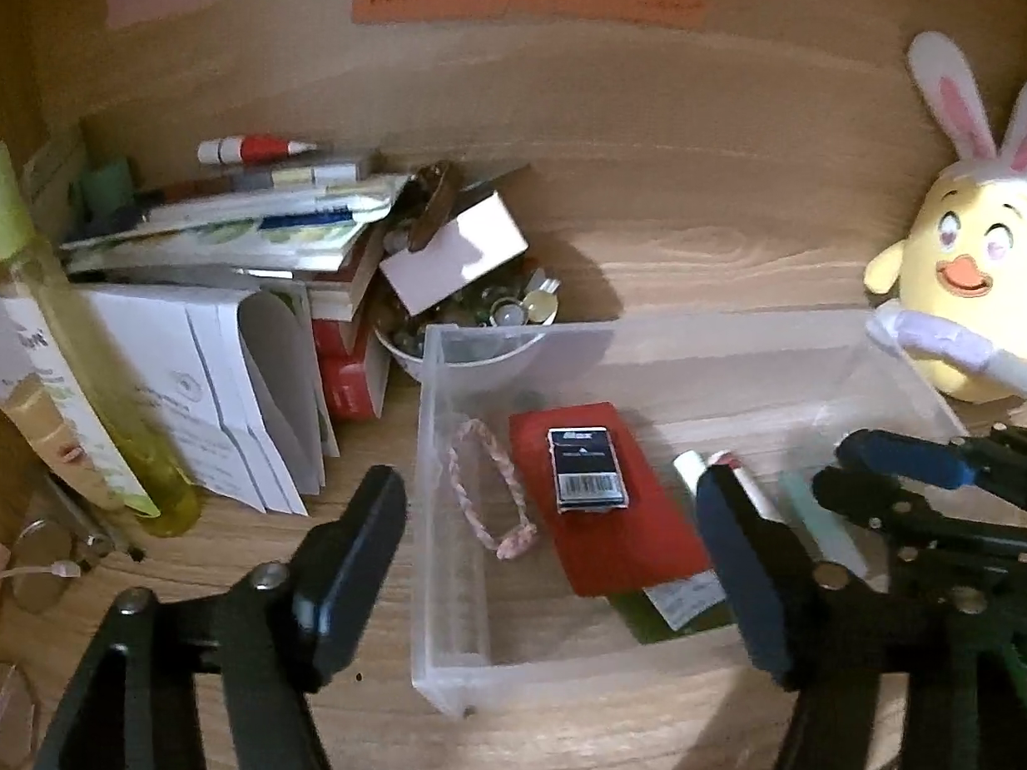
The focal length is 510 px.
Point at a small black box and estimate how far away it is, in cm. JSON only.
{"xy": [587, 471], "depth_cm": 20.7}
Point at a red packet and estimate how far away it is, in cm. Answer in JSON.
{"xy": [619, 538], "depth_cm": 18.2}
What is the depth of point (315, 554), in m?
0.078
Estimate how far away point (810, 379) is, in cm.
29.1
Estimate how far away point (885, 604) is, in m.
0.064
